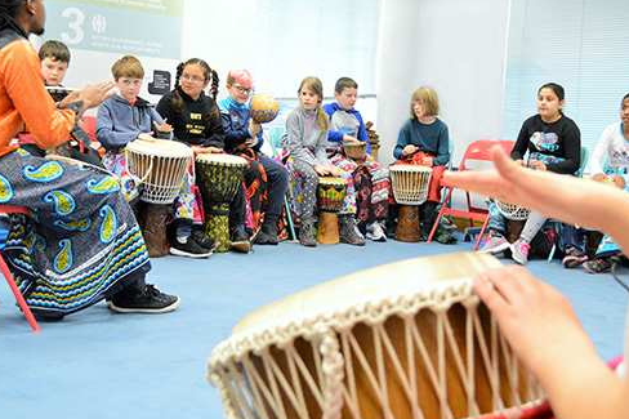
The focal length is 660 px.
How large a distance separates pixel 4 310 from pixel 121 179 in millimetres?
1224

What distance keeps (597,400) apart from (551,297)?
0.12 metres

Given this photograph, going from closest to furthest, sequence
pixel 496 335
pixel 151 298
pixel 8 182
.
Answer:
pixel 496 335 < pixel 8 182 < pixel 151 298

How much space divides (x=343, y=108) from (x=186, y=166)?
217 centimetres

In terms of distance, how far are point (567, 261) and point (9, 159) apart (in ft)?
12.2

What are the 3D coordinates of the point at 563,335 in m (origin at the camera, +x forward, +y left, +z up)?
(0.51, -0.19, -0.10)

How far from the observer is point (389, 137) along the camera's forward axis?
264 inches

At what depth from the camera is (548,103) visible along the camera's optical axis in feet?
15.8

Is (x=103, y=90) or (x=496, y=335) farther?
(x=103, y=90)

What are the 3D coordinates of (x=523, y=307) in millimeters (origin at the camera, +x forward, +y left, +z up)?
(552, -174, -81)

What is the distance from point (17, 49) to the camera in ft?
7.26

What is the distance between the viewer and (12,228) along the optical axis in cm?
248

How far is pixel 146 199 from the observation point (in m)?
3.84

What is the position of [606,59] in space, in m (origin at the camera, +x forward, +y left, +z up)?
(5.68, -2.52, 1.29)

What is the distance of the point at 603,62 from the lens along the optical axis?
18.7ft

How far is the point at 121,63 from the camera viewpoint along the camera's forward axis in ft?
13.5

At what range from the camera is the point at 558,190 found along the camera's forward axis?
1.90ft

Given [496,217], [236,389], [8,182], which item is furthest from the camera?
[496,217]

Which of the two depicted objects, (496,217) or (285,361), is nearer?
(285,361)

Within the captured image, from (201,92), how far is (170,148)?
0.92 m

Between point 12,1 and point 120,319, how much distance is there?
4.07 feet

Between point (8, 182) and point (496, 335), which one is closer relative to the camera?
point (496, 335)

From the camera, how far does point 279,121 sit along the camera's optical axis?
5.99 metres
